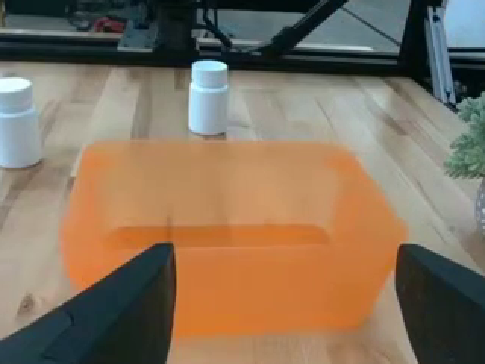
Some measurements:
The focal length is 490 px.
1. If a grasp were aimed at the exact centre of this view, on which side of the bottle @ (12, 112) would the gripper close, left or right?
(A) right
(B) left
(A) right
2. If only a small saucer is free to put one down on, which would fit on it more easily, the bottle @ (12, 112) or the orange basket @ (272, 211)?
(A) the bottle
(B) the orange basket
(A) the bottle
